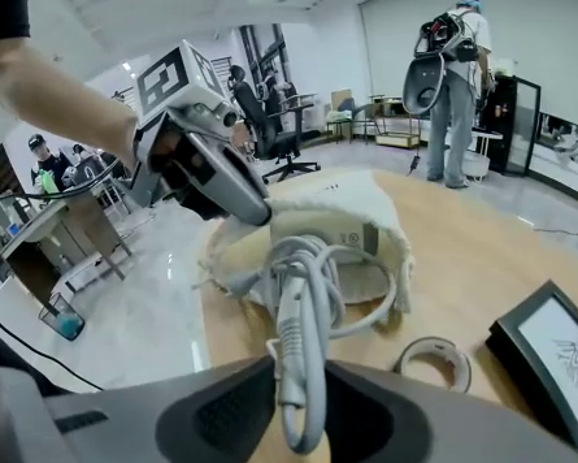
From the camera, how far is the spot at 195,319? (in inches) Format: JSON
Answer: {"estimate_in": 32.7}
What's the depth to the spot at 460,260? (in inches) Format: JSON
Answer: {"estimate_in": 7.2}
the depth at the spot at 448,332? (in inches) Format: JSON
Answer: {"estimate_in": 4.9}
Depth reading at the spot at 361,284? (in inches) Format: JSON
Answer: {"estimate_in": 7.6}
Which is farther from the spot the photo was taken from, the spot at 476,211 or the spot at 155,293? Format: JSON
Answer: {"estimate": "spot at 155,293"}
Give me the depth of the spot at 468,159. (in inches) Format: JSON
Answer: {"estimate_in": 52.4}
